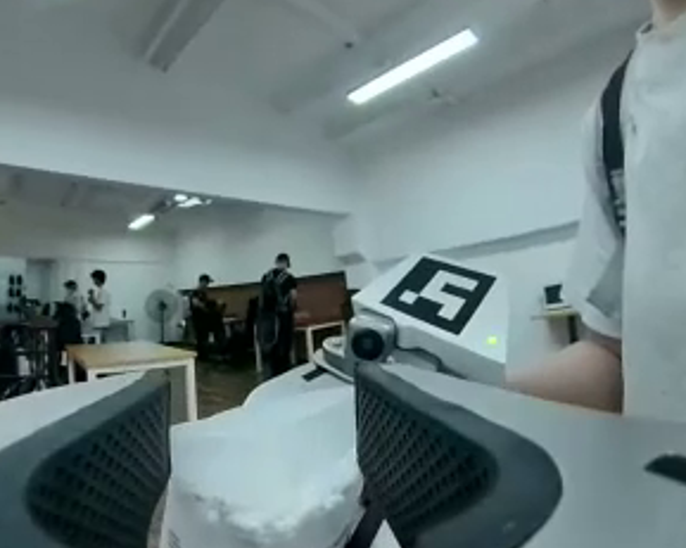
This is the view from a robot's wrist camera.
Let me know whether the point at [537, 181] is farther from the camera than 5.1 m. Answer yes or no.
=> No.
Distance of the point at [39, 134] from camera < 3 m? Answer yes or no.
=> Yes.
Estimate the true distance between the point at [10, 247] and the point at [333, 110]. (Unit: m) Leave out the unit.
=> 4.76
